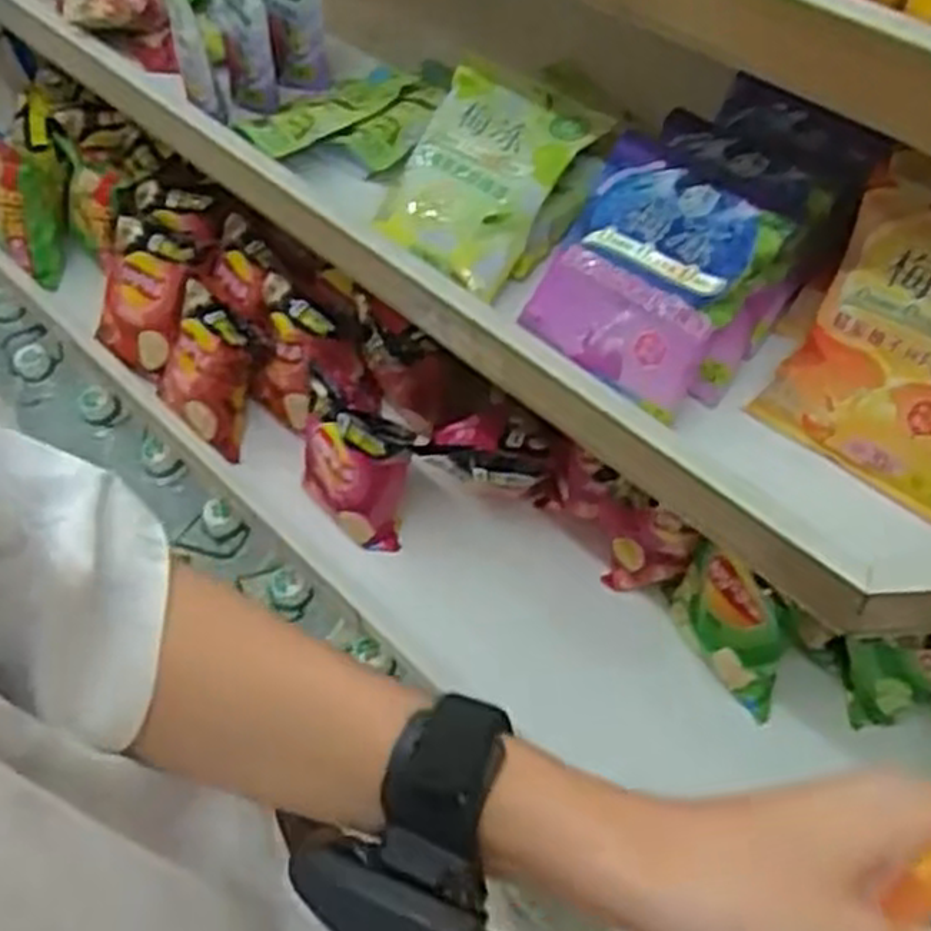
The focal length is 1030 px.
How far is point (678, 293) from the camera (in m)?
0.810
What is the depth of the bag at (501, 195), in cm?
93.4
